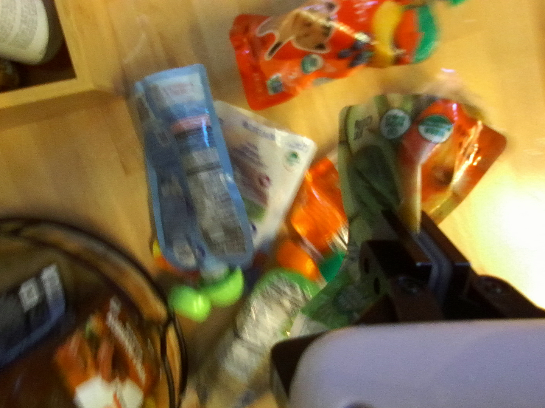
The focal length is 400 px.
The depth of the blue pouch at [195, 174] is 10 in.
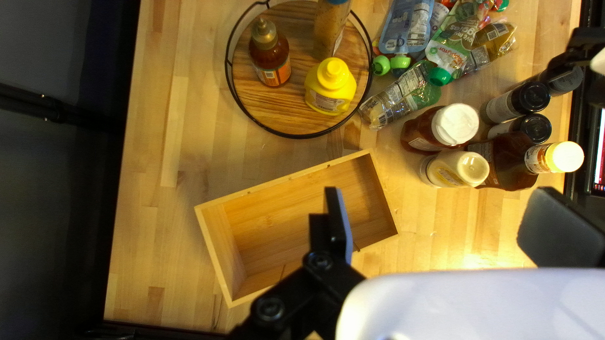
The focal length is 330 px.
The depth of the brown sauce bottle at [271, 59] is 17 in.
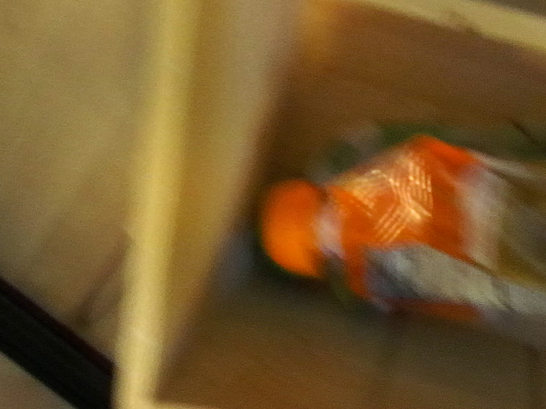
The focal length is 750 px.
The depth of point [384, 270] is 11 in.
